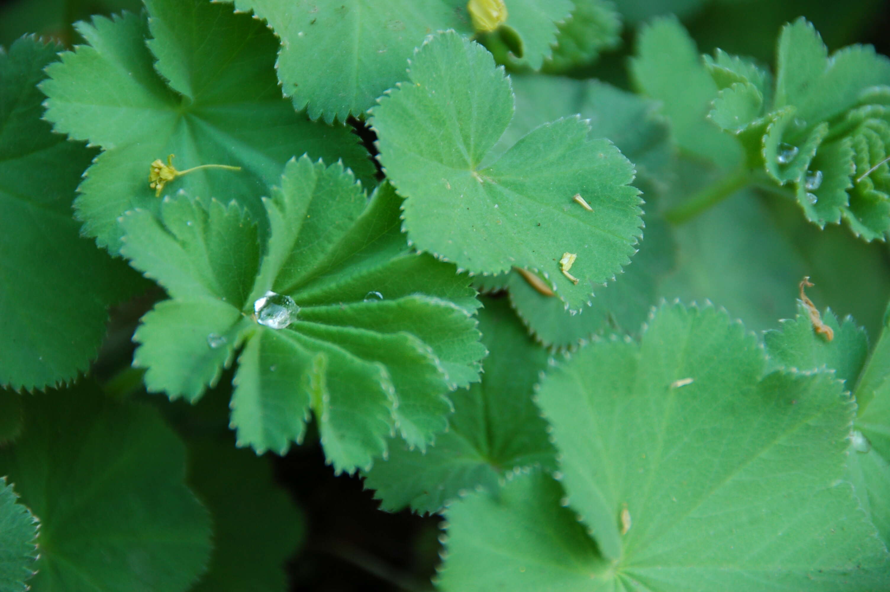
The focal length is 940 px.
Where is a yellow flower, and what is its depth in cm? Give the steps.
Location: (172, 173)
Edges: (148, 176), (239, 166)
Size in pixels = sqrt((239 - 148)^2 + (176 - 166)^2) = 92 px
Real size ≈ 1.3 cm
Distance = focal length * real size / size in pixels = 940 * 1.3 / 92 = 13.3 cm
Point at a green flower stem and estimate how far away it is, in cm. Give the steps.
Location: (708, 197)
Edges: (667, 221), (750, 173)
Size in pixels = sqrt((750 - 667)^2 + (221 - 173)^2) = 96 px
Real size ≈ 1.8 cm
Distance = focal length * real size / size in pixels = 940 * 1.8 / 96 = 17.6 cm
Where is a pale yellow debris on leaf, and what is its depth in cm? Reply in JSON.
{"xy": [814, 312], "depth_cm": 13.9}
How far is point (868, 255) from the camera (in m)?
0.227
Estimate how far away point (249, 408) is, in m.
0.113
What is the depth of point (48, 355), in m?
0.134
